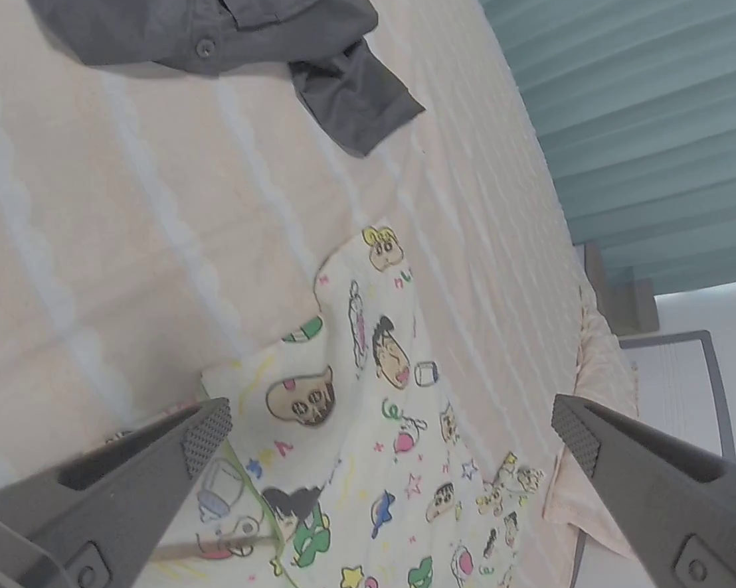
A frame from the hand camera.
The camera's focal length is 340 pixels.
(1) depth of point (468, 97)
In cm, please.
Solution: 55 centimeters
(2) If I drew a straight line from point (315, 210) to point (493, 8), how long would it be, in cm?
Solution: 135 centimeters
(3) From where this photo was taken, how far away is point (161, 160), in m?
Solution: 0.18 meters
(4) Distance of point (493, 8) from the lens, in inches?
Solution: 39 inches
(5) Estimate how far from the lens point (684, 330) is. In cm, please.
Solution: 108 centimeters
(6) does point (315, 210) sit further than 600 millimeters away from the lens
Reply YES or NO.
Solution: NO
